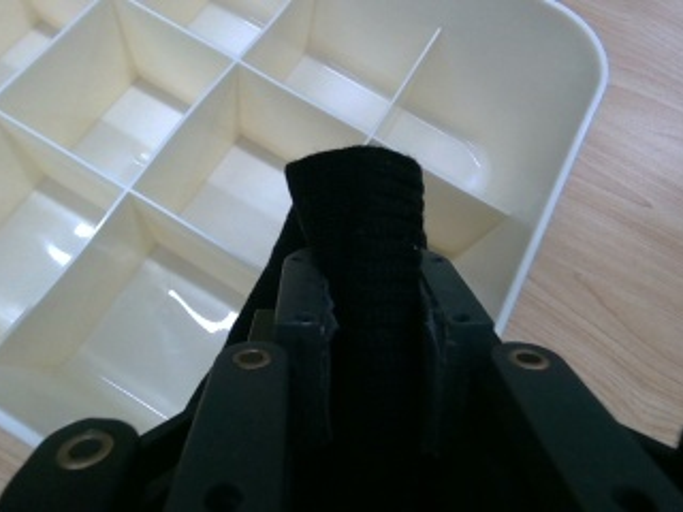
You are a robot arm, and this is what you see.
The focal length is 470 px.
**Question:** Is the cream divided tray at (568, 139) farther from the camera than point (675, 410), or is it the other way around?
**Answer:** Point (675, 410) is further.

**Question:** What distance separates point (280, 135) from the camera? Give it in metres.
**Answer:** Point (280, 135) sits about 0.196 metres away.

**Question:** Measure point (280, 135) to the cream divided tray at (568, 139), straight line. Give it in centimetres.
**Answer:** About 11.0 centimetres apart.

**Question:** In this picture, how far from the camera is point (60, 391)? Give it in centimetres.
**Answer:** The depth is 16.1 centimetres.

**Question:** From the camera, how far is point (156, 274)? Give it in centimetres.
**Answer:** That's 18.6 centimetres.

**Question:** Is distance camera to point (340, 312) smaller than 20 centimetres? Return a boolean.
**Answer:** true

